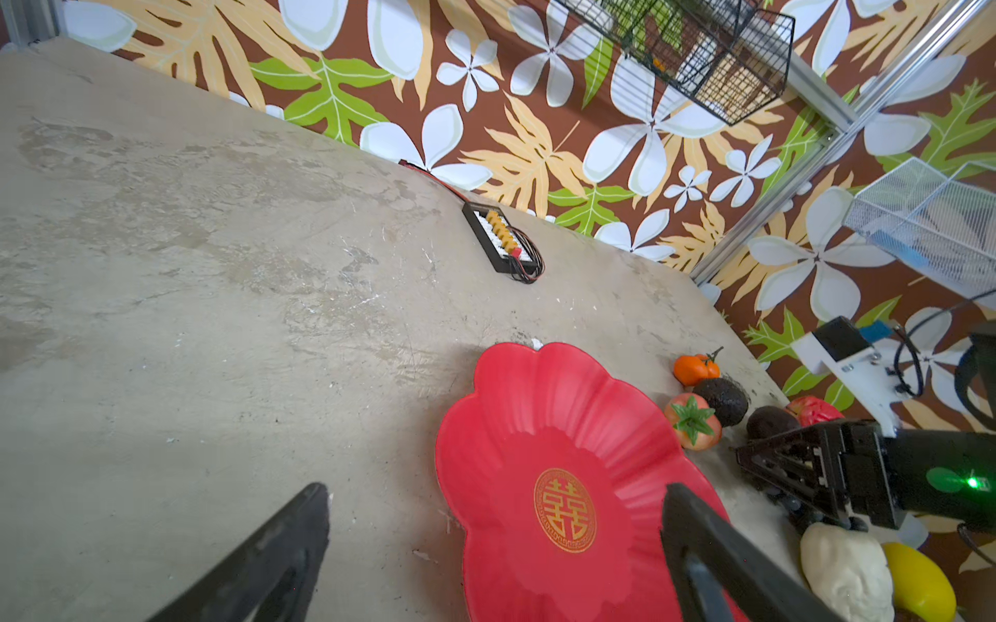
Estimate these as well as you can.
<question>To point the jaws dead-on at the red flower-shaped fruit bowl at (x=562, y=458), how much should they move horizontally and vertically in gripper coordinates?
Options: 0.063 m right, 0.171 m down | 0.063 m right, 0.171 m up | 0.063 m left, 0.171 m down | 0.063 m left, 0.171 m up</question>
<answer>0.063 m right, 0.171 m down</answer>
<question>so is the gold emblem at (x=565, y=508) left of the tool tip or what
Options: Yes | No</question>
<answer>No</answer>
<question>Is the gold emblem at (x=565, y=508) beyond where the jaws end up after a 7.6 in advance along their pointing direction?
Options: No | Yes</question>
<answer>No</answer>
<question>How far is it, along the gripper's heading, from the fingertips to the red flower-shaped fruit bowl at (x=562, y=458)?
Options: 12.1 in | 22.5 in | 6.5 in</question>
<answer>6.5 in</answer>
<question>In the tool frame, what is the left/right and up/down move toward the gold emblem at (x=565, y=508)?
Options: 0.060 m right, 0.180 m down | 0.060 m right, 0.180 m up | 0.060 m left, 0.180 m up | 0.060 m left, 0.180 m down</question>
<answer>0.060 m right, 0.180 m down</answer>
